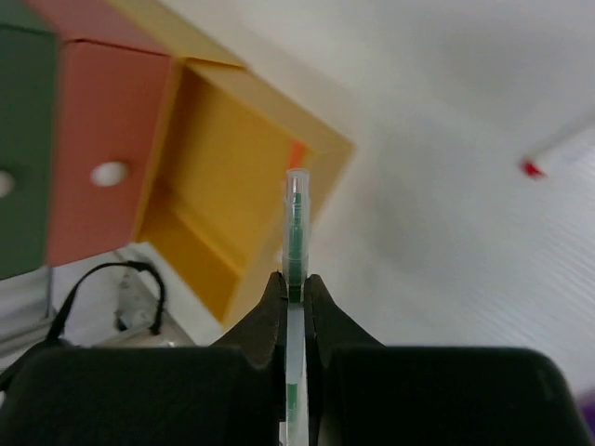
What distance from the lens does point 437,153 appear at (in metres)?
0.241

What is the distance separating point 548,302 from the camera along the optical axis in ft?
0.722

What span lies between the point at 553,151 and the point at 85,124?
0.285 m

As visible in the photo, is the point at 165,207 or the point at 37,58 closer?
the point at 37,58

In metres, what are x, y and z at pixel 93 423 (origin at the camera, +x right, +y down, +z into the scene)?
(-0.017, 0.016, 0.030)

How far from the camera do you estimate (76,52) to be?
0.668 ft

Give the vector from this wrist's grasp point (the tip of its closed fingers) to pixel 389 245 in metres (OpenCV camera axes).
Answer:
(0.066, -0.008, 0.126)

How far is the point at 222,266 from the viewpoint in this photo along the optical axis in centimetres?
37.4

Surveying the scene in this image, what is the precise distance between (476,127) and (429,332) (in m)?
0.147

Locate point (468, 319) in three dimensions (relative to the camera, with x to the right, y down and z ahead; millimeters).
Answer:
(113, 63, 251)

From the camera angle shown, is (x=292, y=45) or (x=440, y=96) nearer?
(x=440, y=96)

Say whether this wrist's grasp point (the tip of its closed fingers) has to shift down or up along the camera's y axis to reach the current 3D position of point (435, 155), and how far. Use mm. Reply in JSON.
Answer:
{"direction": "up", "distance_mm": 69}

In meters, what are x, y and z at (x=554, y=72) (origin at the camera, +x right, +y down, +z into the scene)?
(0.136, -0.084, 0.196)

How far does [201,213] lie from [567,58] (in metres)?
0.330

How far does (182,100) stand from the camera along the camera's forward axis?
1.178 feet

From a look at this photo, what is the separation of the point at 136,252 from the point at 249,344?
1.530 ft

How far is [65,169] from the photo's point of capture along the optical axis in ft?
0.805

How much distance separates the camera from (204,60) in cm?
27.3

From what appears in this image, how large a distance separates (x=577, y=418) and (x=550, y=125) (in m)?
0.218

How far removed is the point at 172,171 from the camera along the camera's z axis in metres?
0.404

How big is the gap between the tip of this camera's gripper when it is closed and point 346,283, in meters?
0.162

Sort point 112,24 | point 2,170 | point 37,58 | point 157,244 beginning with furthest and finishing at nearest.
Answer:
point 157,244, point 112,24, point 2,170, point 37,58

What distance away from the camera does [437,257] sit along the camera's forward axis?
0.838 feet

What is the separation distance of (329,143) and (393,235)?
83mm

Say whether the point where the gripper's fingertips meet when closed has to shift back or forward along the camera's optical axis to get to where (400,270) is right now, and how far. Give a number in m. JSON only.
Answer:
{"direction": "forward", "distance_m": 0.125}

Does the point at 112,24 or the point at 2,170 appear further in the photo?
the point at 112,24

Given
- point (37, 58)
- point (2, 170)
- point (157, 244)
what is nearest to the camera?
point (37, 58)
